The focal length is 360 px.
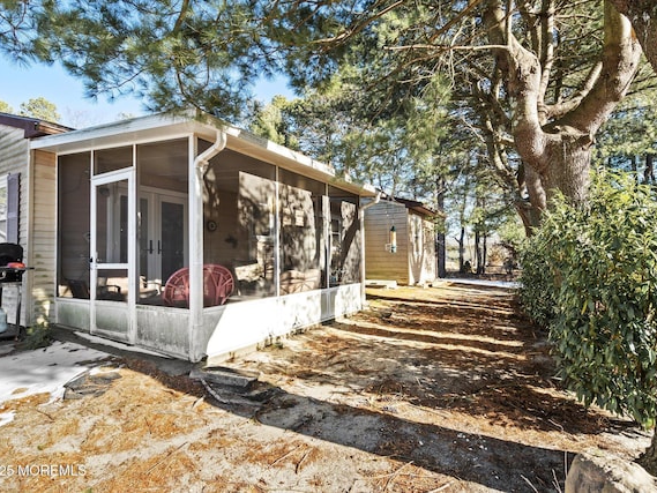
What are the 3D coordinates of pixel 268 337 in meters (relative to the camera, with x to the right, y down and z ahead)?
(-0.84, 1.29, 5.13)

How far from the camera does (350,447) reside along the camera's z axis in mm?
2469

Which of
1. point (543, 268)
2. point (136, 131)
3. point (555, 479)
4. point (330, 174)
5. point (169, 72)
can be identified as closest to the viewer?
point (555, 479)

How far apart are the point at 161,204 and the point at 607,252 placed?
480 centimetres

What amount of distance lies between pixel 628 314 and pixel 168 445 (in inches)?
129

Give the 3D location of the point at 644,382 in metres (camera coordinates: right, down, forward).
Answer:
(2.20, 0.95, 2.42)

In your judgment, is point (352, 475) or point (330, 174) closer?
point (352, 475)

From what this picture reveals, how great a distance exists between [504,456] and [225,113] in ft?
13.8

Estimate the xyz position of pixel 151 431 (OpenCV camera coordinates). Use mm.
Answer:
(-1316, 1380, 2731)

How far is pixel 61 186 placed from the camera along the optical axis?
17.9ft

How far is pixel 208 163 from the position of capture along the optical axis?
4.31m

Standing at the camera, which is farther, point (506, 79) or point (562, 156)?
point (506, 79)

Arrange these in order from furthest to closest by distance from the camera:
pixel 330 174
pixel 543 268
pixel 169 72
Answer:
pixel 330 174
pixel 543 268
pixel 169 72

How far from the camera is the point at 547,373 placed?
3.87 m

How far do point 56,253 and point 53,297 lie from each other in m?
0.65

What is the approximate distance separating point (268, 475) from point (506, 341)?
4.48 m

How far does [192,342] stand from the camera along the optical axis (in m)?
4.02

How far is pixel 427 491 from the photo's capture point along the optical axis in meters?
1.98

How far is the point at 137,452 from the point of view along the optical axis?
245 cm

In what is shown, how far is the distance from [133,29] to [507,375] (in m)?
5.09

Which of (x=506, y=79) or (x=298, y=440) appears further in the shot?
(x=506, y=79)

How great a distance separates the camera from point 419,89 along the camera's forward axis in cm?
664

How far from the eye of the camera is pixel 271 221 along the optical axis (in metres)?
5.48
